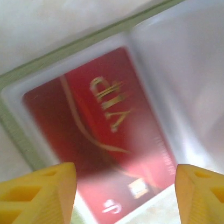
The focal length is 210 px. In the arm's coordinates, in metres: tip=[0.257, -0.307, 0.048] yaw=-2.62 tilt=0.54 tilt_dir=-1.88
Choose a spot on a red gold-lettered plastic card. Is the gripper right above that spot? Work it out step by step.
Red gold-lettered plastic card: pixel (112, 138)
Going straight down, the gripper lands at: (105, 152)
Offset right in the picture ≈ 0.004 m
Offset up in the picture ≈ 0.008 m
Picture right, in the arm's axes = (cos(yaw), sin(yaw)) = (cos(-2.62), sin(-2.62)) = (-0.867, -0.498)
Picture up, in the arm's axes = (-sin(yaw), cos(yaw)) = (0.498, -0.867)
Move = offset right × picture right + offset up × picture up = 0.004 × (-0.867, -0.498) + 0.008 × (0.498, -0.867) = (0.001, -0.009) m
Goal = tip + move = (0.257, -0.307) + (0.001, -0.009) = (0.258, -0.316) m
Length of the move = √(0.001² + (-0.009)²) = 0.009 m
Lined up (within 0.02 m)? 0.009 < 0.02, so yes
